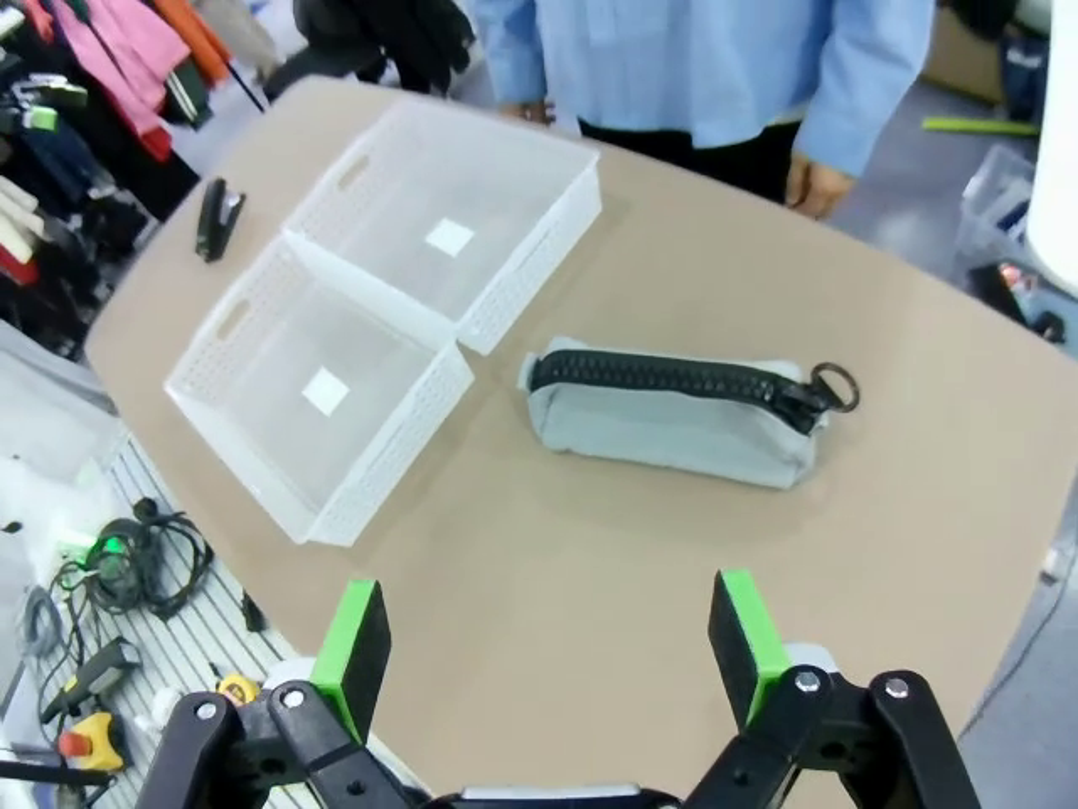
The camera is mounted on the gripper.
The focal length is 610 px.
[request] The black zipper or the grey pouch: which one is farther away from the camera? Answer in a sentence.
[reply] Given the black zipper and the grey pouch, the farther one from the lens is the grey pouch.
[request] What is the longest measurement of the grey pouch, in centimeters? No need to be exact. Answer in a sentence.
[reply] The object referred to as the grey pouch is roughly 22 cm long.
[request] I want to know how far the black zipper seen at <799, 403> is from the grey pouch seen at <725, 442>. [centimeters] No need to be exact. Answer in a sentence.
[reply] The real-world distance between the black zipper seen at <799, 403> and the grey pouch seen at <725, 442> is approximately 9 cm.
